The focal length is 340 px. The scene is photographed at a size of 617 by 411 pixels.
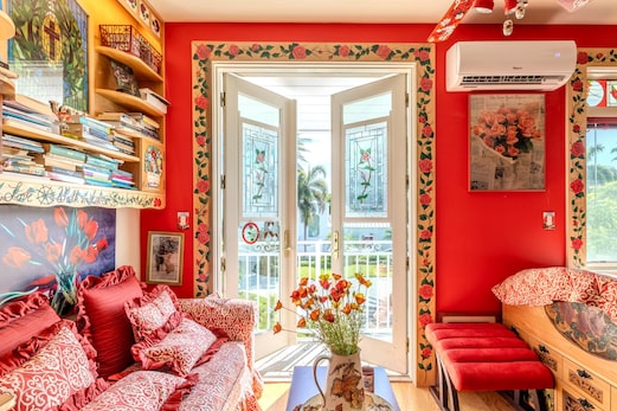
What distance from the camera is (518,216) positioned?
255 cm

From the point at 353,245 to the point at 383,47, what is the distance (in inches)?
62.3

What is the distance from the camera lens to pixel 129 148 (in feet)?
7.14

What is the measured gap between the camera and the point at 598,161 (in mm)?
2644

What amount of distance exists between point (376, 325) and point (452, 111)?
2.02 metres

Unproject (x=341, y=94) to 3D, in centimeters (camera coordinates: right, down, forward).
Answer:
(30, -97, 302)

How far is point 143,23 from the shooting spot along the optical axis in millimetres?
2419

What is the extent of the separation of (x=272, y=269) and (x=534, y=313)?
2.05 metres

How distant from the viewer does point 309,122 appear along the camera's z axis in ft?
16.0

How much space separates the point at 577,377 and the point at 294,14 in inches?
113

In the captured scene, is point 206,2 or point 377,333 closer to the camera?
point 206,2

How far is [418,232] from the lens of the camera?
2567 mm

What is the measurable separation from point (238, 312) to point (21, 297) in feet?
3.52

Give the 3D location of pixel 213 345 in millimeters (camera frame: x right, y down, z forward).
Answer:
(-550, 819, 2008)

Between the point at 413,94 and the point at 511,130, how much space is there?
2.54 feet

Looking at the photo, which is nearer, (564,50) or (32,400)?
(32,400)

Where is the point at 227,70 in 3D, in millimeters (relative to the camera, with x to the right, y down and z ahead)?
(-617, -1042, 2716)

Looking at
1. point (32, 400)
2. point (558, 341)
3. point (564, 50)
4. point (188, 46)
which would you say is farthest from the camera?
point (188, 46)

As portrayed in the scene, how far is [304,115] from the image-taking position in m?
4.68

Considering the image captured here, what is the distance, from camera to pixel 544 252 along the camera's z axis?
8.29 ft

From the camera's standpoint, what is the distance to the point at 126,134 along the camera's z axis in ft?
7.03

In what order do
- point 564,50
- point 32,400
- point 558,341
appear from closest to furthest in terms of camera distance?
point 32,400, point 558,341, point 564,50

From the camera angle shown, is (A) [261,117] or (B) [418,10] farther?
(A) [261,117]
